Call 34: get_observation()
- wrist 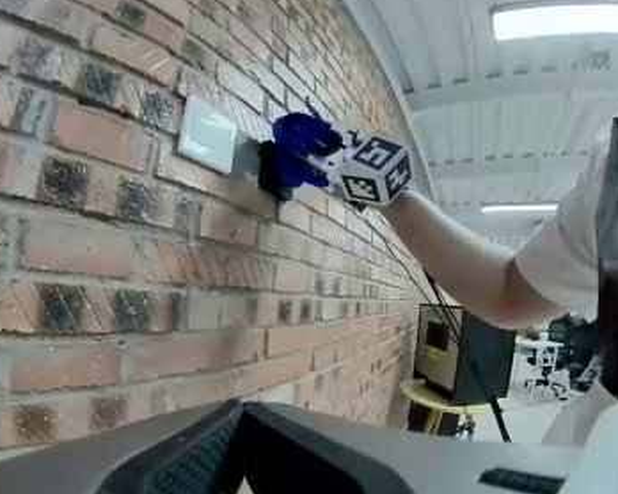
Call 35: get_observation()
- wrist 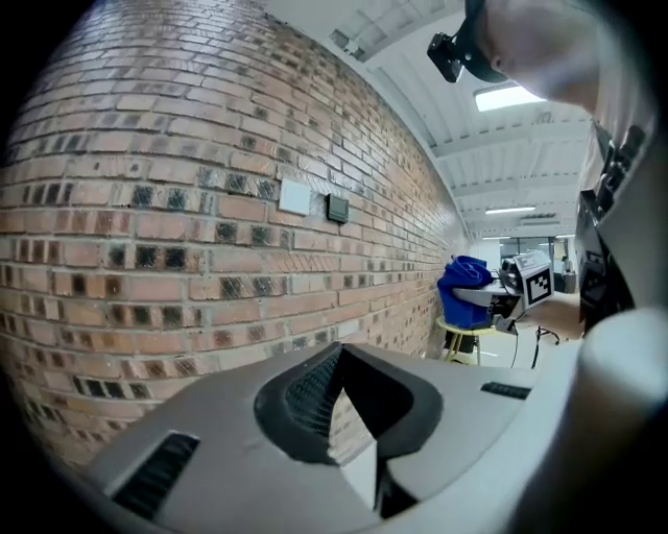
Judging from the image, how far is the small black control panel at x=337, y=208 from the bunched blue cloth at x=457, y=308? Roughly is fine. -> 0.44 metres
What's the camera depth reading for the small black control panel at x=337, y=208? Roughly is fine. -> 0.51 metres
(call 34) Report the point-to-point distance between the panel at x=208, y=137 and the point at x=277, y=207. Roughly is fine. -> 0.19 metres
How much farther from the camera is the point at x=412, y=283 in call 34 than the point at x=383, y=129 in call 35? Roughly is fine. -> 1.09 metres
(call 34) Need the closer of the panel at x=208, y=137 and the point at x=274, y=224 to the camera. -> the panel at x=208, y=137
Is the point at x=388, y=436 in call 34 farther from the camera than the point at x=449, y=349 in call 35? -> no
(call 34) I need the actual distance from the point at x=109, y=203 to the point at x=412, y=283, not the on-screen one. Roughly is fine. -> 1.90 metres
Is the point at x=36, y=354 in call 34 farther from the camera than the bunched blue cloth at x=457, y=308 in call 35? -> no
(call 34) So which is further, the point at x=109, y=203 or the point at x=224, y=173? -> the point at x=224, y=173
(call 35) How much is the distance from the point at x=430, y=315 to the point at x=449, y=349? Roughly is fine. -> 0.41 metres
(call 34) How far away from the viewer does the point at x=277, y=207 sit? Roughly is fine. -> 0.49 metres
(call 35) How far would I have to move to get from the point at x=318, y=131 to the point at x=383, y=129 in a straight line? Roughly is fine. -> 0.60 metres
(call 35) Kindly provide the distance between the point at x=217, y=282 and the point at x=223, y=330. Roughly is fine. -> 0.11 metres
